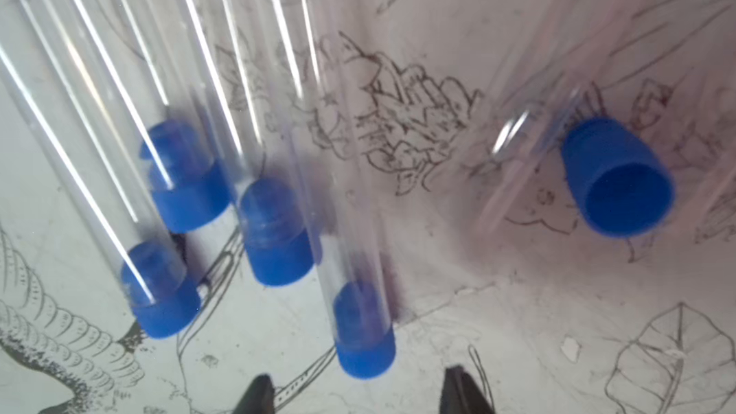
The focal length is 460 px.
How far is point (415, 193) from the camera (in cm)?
10.7
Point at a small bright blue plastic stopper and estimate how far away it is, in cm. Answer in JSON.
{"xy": [167, 306], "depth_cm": 11.5}
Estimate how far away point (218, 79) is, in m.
0.099
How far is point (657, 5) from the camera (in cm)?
8.3
